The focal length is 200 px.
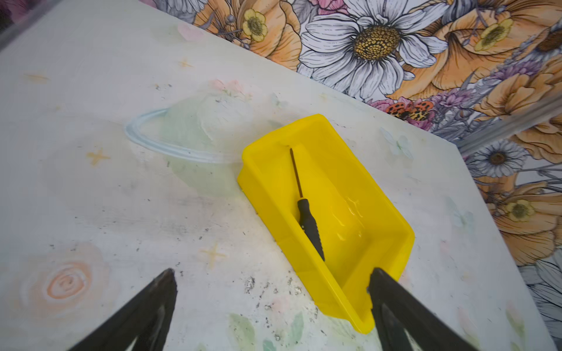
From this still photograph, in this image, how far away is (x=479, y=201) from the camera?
1.963 feet

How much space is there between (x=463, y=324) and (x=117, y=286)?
56.0cm

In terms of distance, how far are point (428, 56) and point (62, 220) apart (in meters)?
0.74

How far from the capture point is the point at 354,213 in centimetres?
37.2

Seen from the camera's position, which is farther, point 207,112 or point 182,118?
point 207,112

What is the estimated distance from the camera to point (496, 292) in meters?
0.44

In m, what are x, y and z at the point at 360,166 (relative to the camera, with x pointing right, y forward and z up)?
(0.145, 0.334, 0.005)

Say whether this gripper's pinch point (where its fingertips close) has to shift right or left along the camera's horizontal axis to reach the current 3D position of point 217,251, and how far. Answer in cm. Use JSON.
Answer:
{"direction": "left", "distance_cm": 7.5}

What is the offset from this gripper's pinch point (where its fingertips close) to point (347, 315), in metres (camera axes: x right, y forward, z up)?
(0.079, 0.121, -0.098)

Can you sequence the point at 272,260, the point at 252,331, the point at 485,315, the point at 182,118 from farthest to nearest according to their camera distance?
the point at 485,315 > the point at 182,118 > the point at 272,260 > the point at 252,331

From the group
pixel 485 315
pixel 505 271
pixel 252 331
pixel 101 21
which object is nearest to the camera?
pixel 252 331

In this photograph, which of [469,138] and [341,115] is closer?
[341,115]

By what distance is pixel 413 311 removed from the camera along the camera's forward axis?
0.07 m

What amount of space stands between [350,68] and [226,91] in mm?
341

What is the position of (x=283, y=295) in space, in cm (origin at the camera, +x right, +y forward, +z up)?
(1.1, 26.6, -15.9)

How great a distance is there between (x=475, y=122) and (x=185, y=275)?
91.7 centimetres

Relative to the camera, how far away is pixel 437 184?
0.55m

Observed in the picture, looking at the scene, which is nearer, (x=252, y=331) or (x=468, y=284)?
(x=252, y=331)

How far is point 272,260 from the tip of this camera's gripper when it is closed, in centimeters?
19.9

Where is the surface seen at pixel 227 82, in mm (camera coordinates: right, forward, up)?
(-97, 404, 166)

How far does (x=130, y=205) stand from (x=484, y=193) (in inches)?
38.91

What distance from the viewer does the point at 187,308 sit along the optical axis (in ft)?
0.72

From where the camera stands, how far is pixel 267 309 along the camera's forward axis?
0.25 m

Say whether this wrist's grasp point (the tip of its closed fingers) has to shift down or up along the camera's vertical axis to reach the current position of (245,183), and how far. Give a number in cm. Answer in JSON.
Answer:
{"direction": "up", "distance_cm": 3.2}

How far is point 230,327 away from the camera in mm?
228

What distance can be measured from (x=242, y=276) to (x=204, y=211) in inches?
3.78

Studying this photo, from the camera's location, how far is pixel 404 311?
0.239ft
